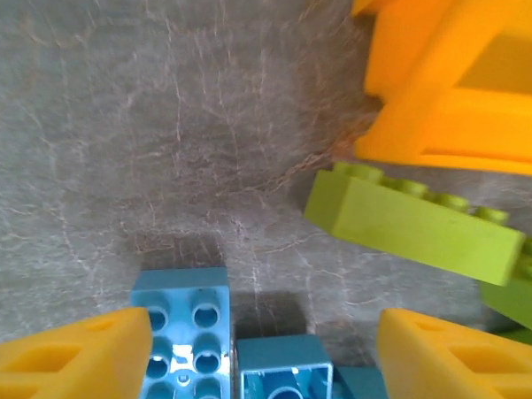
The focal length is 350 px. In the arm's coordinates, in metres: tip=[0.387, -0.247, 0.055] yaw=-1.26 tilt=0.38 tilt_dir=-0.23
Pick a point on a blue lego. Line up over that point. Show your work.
Blue lego: at (358, 385)
Where the gripper would land: (242, 273)
Offset right in the image ~ 0.043 m
Offset up in the image ~ -0.045 m
Image right, in the arm's axes = (cos(yaw), sin(yaw)) = (cos(-1.26), sin(-1.26)) = (0.306, -0.952)
Image up, in the arm's axes = (-sin(yaw), cos(yaw)) = (0.952, 0.306)
Move = offset right * image right + offset up * image up = 0.043 * (0.306, -0.952) + (-0.045) * (0.952, 0.306) = (-0.030, -0.055) m
Goal = tip + move = (0.387, -0.247) + (-0.030, -0.055) = (0.357, -0.302) m
Distance to move = sqrt((-0.030)**2 + (-0.055)**2) = 0.063 m
Already lined up (within 0.02 m)? 0.063 >= 0.02, so no
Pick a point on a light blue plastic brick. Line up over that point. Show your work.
Light blue plastic brick: at (285, 371)
Where the gripper would land: (242, 273)
Offset right in the image ~ 0.012 m
Offset up in the image ~ -0.030 m
Image right, in the arm's axes = (cos(yaw), sin(yaw)) = (cos(-1.26), sin(-1.26)) = (0.306, -0.952)
Image up, in the arm's axes = (-sin(yaw), cos(yaw)) = (0.952, 0.306)
Move = offset right * image right + offset up * image up = 0.012 * (0.306, -0.952) + (-0.030) * (0.952, 0.306) = (-0.025, -0.021) m
Goal = tip + move = (0.387, -0.247) + (-0.025, -0.021) = (0.362, -0.268) m
Distance to move = sqrt((-0.025)**2 + (-0.021)**2) = 0.033 m
Already lined up (within 0.02 m)? 0.033 >= 0.02, so no
